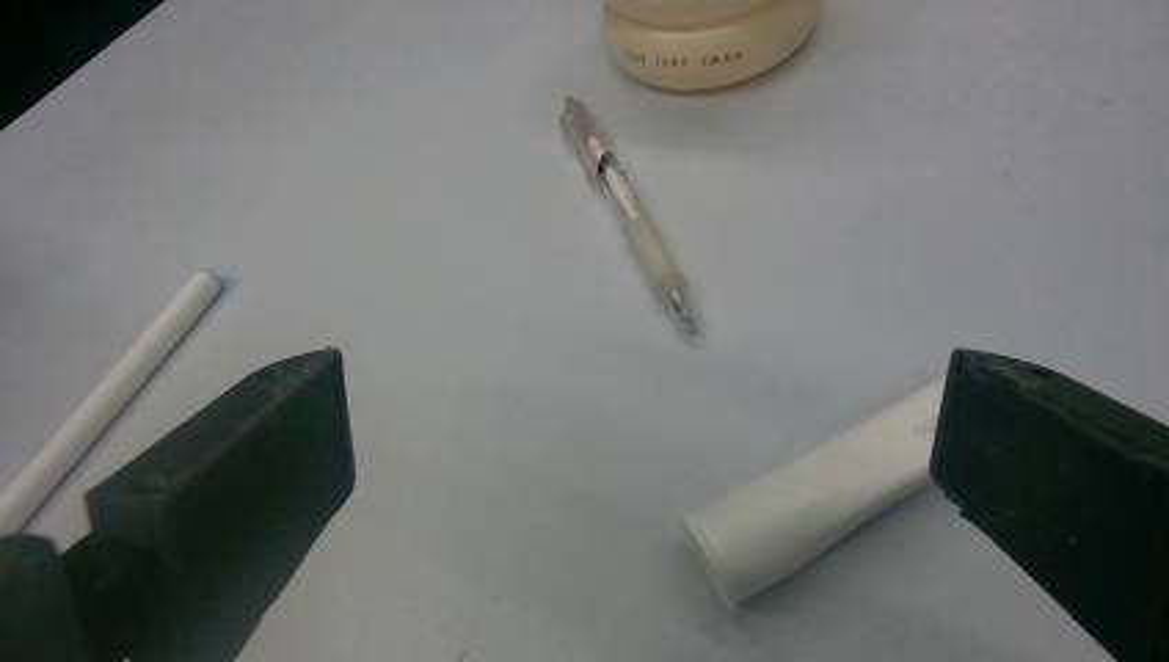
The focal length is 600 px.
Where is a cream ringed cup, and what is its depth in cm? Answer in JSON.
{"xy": [709, 39], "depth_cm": 25.0}
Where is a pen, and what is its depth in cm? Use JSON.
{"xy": [629, 216], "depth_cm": 23.8}
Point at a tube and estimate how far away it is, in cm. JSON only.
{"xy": [814, 506], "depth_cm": 14.2}
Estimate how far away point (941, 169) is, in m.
0.219
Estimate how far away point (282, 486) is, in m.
0.074
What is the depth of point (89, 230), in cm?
34.7
